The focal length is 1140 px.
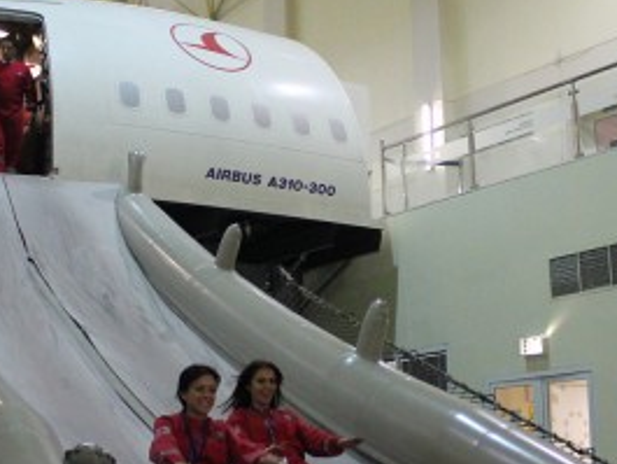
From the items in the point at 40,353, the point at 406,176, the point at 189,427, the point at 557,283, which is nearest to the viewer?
the point at 189,427

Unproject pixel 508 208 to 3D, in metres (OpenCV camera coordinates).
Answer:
(1.76, -0.20, 10.00)

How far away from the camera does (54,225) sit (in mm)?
7720

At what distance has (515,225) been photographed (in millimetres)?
9893

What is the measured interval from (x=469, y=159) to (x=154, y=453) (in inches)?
304

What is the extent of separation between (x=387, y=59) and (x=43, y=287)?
1083 cm

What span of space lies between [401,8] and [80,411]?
1234 cm

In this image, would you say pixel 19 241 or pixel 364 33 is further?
pixel 364 33

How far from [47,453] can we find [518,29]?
12.0m

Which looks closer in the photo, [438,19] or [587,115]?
[587,115]

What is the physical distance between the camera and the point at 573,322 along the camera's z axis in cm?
923

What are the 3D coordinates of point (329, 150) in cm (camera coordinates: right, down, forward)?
(20, -78, 1096)

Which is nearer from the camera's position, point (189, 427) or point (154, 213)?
point (189, 427)

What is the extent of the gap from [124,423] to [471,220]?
18.4 ft

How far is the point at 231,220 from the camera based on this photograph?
10.4 meters

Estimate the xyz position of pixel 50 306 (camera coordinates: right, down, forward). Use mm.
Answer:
(-1507, 436, 6638)

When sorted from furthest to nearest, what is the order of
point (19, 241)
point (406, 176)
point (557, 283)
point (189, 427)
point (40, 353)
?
point (406, 176), point (557, 283), point (19, 241), point (40, 353), point (189, 427)

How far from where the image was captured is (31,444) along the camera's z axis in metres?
3.77

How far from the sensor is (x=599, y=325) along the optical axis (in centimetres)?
901

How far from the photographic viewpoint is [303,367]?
589 cm

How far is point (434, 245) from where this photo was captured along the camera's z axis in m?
10.8

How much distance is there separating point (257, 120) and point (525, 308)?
299 cm

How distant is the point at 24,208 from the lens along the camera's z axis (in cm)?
779
